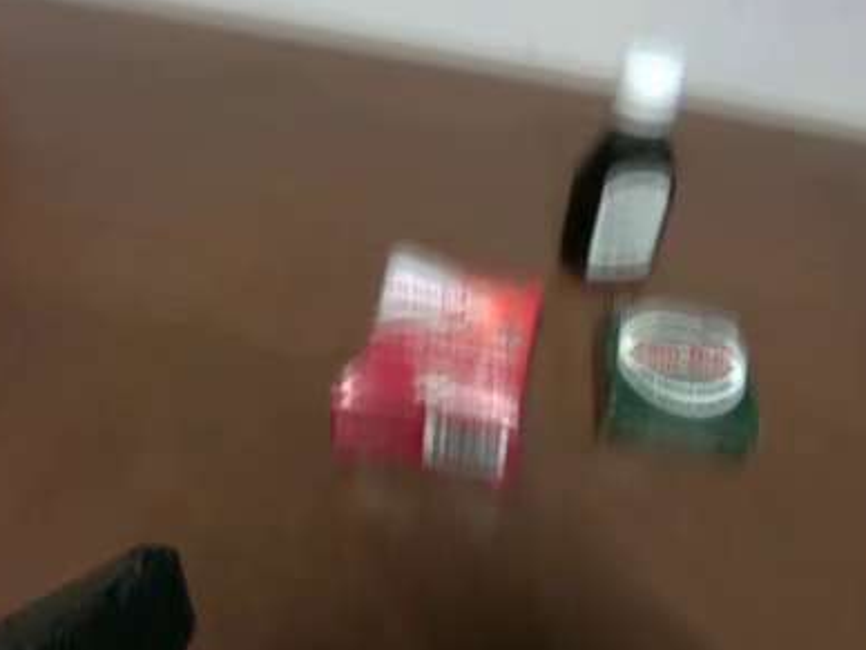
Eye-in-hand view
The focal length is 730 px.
Q: If this photo were printed on thin paper and held up to a light, would the white cap seen at (x=650, y=85) look to the right or left of the red packet seen at (x=427, y=398) when seen from the back?
A: Left
Q: To guide a person at the camera from the red packet seen at (x=427, y=398) to the white cap seen at (x=650, y=85), do I say go right or left?
A: Right
